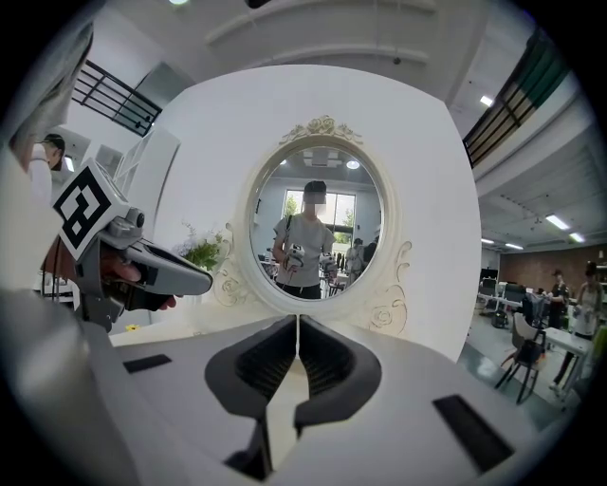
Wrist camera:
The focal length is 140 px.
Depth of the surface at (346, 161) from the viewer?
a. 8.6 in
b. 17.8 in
b
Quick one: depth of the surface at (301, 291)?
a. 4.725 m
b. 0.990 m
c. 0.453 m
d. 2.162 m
c
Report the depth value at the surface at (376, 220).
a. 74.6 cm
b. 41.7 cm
b
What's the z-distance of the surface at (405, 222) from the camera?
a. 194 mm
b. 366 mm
b
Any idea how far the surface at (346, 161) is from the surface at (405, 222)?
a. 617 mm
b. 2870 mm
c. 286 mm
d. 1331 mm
c
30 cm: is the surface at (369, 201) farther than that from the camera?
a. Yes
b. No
a
